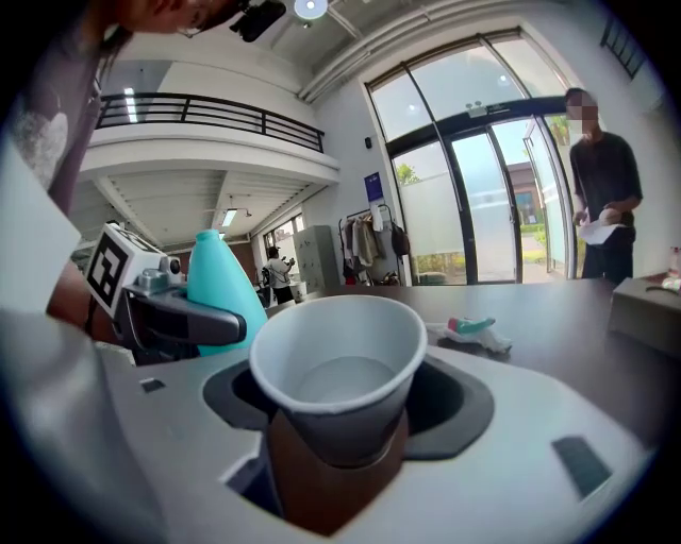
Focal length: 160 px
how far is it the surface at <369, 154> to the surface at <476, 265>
243 cm.
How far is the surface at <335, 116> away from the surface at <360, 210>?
220 cm.
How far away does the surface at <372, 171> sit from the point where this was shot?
242 cm.
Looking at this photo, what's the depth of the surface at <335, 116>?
262 cm.
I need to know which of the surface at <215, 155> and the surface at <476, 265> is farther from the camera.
The surface at <476, 265>.
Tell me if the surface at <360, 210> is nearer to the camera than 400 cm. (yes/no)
Yes.
